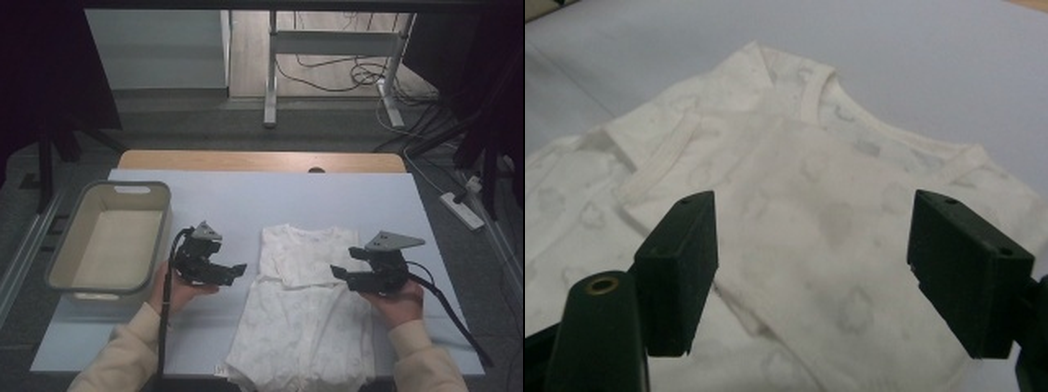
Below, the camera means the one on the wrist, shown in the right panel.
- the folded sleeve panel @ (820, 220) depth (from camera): 17.6 centimeters.
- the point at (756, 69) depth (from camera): 24.8 centimeters.
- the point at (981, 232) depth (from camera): 7.6 centimeters.
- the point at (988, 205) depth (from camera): 17.5 centimeters.
